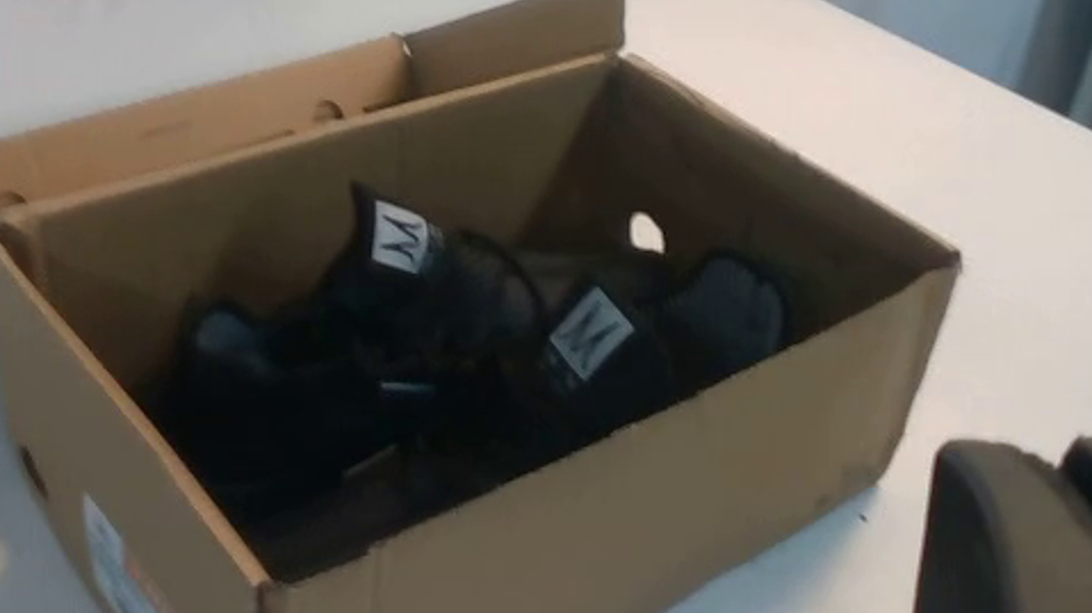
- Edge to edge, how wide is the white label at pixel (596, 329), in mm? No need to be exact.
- ~29mm
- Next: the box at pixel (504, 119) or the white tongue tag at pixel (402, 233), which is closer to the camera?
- The white tongue tag
